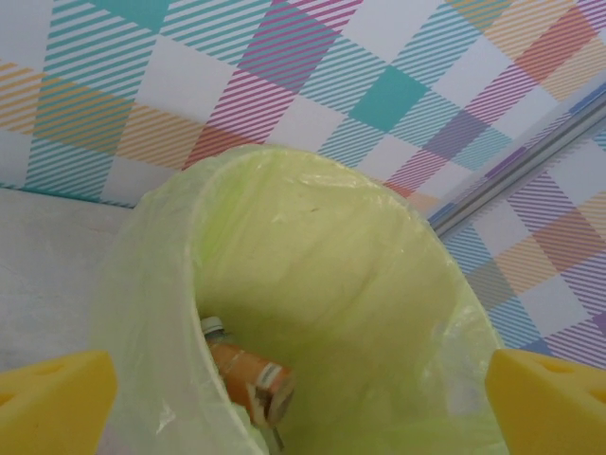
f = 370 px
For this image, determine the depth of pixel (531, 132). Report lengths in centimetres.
67.5 centimetres or so.

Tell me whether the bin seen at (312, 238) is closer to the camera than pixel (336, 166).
no

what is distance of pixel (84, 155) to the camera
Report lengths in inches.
Estimated at 18.2 inches.

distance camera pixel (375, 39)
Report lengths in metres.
About 0.437 metres from the camera.

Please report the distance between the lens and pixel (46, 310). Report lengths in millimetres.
Around 398 millimetres.

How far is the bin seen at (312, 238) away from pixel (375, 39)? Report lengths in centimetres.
It's about 25.3 centimetres.

